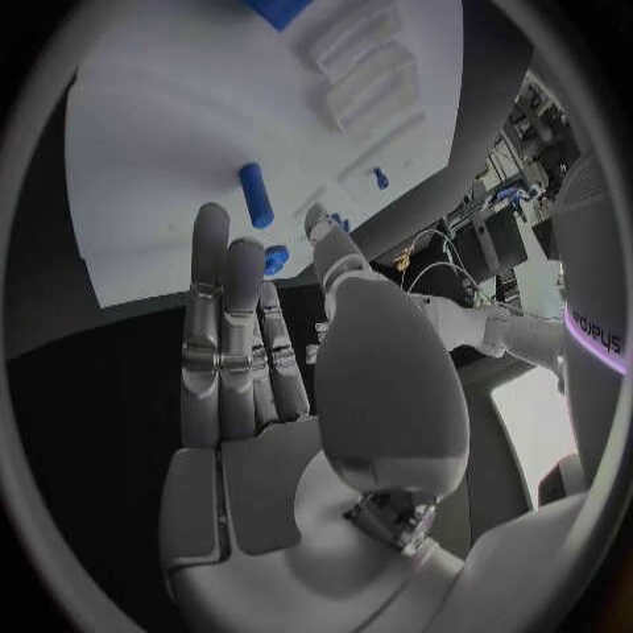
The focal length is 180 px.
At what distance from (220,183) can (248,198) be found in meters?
0.033

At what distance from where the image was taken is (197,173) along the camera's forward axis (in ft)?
0.304

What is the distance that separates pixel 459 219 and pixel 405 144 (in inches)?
46.65

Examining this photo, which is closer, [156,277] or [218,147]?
[218,147]

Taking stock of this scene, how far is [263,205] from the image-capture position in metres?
0.104

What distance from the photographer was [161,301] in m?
0.221

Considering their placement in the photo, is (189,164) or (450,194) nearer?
(189,164)

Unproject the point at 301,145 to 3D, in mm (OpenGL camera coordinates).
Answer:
(-8, 112, -120)

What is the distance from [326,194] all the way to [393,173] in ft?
0.324

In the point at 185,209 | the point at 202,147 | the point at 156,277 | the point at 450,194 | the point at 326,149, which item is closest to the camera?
the point at 202,147

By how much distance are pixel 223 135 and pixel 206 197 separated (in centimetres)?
4.6

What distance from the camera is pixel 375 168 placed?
172mm

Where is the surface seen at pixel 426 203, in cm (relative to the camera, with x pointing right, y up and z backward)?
(28.8, 22.6, -35.6)

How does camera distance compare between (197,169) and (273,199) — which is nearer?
(197,169)

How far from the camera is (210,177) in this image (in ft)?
0.335

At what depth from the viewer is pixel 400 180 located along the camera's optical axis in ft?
0.708

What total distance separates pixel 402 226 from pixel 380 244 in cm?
10.4

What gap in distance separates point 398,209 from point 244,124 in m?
0.351

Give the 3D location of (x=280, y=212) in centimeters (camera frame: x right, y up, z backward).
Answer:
(-3.6, 9.6, -19.0)

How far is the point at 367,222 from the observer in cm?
33.8

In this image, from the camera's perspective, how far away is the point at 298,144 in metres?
0.118

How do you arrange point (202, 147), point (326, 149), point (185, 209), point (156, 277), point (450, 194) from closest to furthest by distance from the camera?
point (202, 147) < point (185, 209) < point (326, 149) < point (156, 277) < point (450, 194)

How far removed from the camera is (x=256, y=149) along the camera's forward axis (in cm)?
10.5
